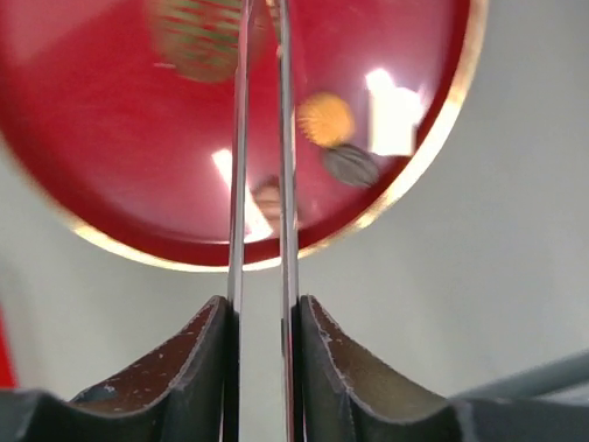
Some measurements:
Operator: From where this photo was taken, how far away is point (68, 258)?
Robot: Close to 12.7 inches.
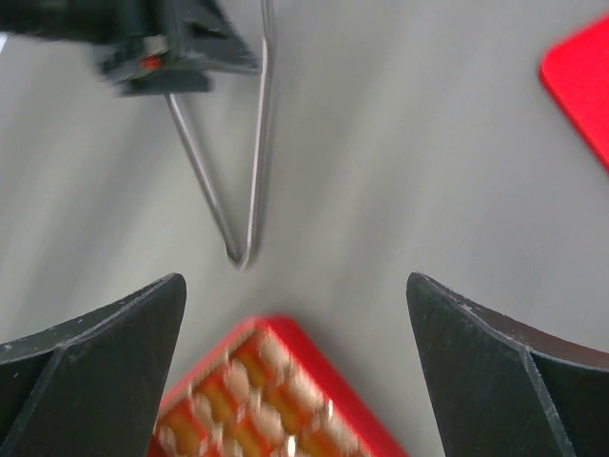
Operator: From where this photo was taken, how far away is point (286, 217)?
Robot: Close to 13.8 inches.
